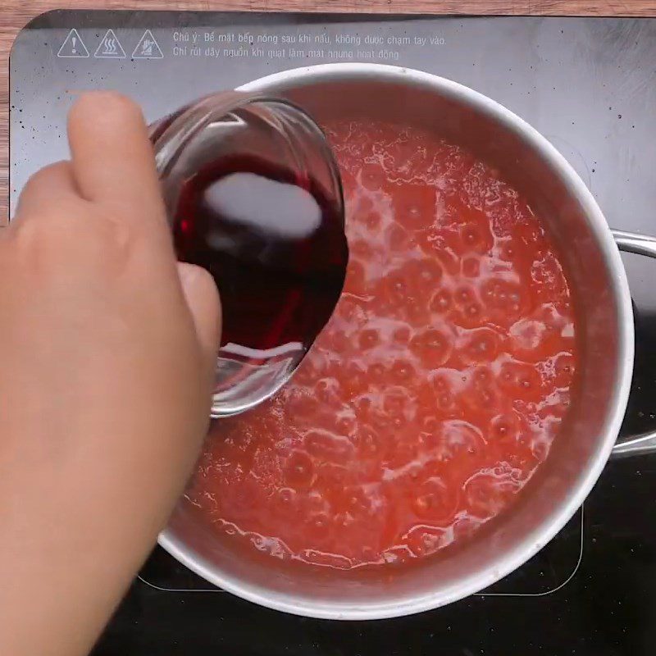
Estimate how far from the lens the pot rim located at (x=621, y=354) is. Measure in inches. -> Roughly 14.2in.
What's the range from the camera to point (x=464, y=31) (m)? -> Roughly 0.426m.
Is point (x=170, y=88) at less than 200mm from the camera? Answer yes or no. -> No.
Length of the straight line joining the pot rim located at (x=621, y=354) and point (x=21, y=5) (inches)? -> Roughly 11.1in.
